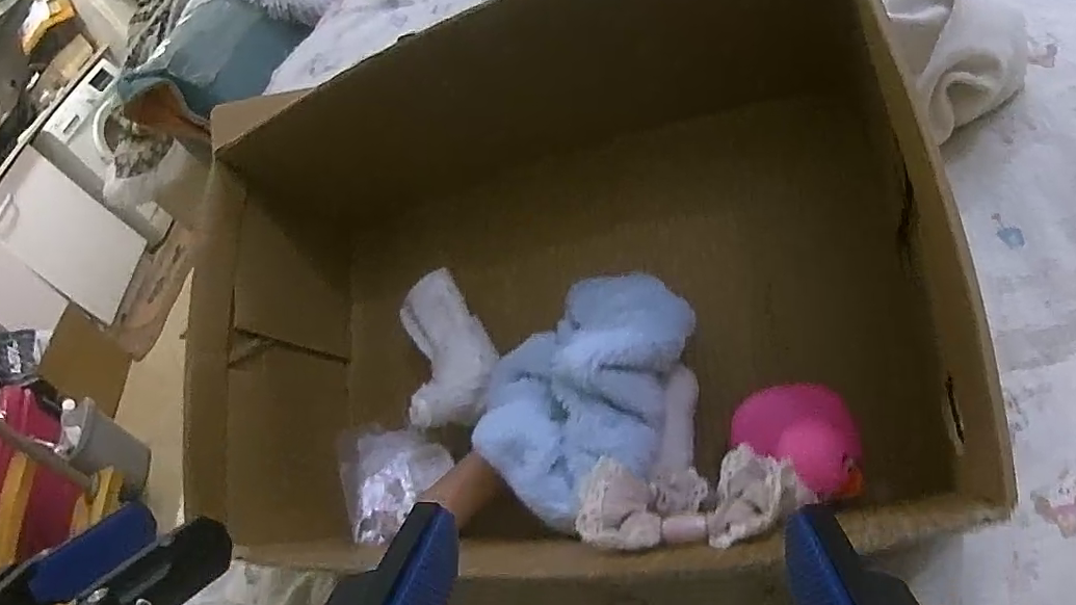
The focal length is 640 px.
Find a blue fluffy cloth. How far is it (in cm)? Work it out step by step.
Location: (576, 395)
Edge pixels: (508, 485), (687, 303)
Size in pixels = sqrt((687 - 508)^2 + (485 - 303)^2) = 255 px
Actual size ≈ 8.7 cm
Depth = focal length * actual size / size in pixels = 640 * 8.7 / 255 = 21.8 cm
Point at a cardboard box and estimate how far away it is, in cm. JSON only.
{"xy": [697, 109], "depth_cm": 26.6}
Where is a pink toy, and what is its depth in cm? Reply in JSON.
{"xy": [801, 423], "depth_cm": 20.0}
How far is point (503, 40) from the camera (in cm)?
21.2
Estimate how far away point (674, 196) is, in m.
0.27
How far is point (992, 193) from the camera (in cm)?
24.4
